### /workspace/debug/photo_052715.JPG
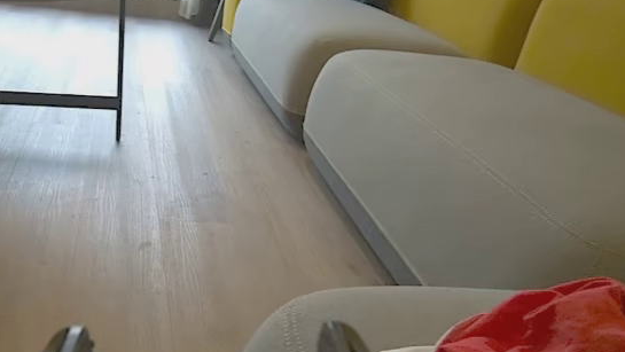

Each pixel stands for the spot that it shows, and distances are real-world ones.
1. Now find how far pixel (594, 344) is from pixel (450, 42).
177 cm.
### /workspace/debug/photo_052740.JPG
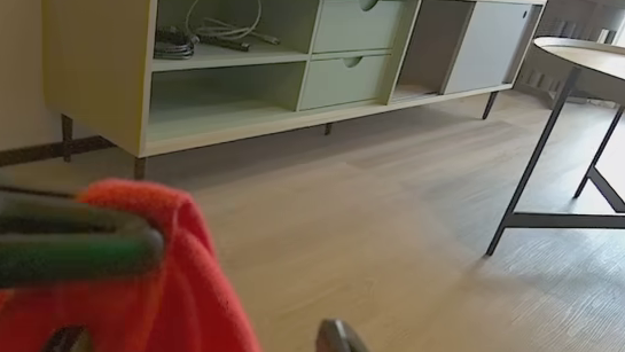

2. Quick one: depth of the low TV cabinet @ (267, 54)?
148 cm.
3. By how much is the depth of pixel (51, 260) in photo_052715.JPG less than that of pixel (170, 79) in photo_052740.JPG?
64 cm.
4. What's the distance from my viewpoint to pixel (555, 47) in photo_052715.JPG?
174 cm.
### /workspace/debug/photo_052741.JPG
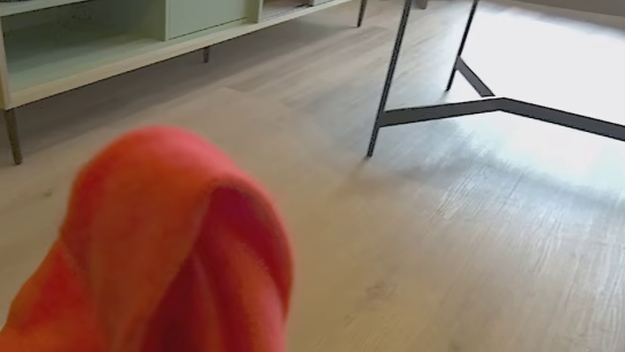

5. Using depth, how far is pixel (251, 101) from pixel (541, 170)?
83 cm.
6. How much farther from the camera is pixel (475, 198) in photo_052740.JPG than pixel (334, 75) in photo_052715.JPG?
26 cm.
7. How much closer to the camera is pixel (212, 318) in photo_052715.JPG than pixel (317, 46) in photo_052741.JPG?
145 cm.
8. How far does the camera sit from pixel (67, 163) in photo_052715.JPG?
148 cm.
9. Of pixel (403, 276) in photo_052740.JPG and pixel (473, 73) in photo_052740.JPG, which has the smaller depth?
Pixel (403, 276) in photo_052740.JPG.
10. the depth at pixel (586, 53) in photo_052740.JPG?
155 cm.
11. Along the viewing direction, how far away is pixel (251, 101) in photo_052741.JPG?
182 cm.
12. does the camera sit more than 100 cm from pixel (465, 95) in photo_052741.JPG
Yes.
